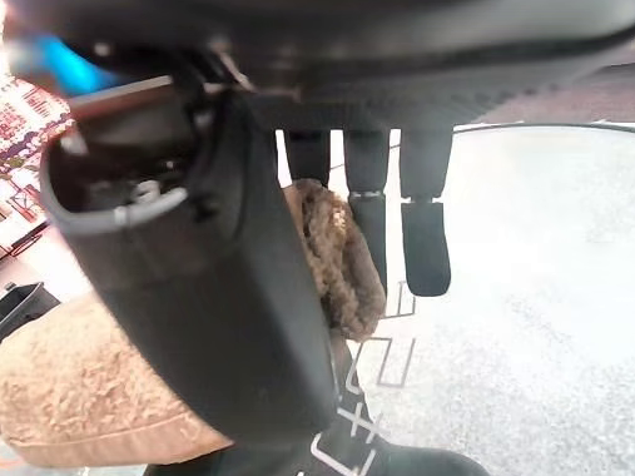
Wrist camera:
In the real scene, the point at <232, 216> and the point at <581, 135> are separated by 923 mm, point to point.
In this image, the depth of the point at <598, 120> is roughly 773 mm.
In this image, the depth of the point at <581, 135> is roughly 762 mm.
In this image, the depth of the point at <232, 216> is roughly 59 mm.
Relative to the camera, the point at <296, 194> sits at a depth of 110 mm.
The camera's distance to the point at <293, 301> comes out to 74 mm.
